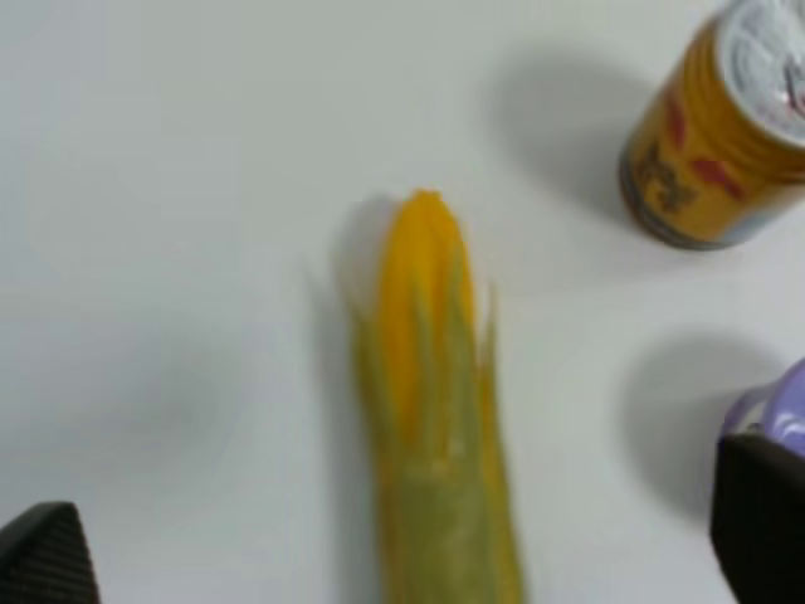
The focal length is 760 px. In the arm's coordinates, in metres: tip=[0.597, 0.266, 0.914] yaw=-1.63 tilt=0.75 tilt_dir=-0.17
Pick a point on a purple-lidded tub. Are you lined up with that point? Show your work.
Purple-lidded tub: at (770, 409)
Going straight down, the gripper lands at: (380, 535)
Gap right in the image ≈ 0.104 m
Gap up in the image ≈ 0.030 m
Image right, in the arm's axes = (cos(yaw), sin(yaw)) = (cos(-1.63), sin(-1.63)) = (-0.059, -0.998)
Image up, in the arm's axes = (-sin(yaw), cos(yaw)) = (0.998, -0.059)
Move = gap right · image right + gap up · image up = 0.104 · (-0.059, -0.998) + 0.030 · (0.998, -0.059) = (0.024, -0.106) m
Target = tip + move = (0.597, 0.266) + (0.024, -0.106) = (0.621, 0.160) m
Length of the move = √(0.024² + (-0.106)²) = 0.109 m
Lined up (within 0.02 m)? 0.109 ≥ 0.02, so no
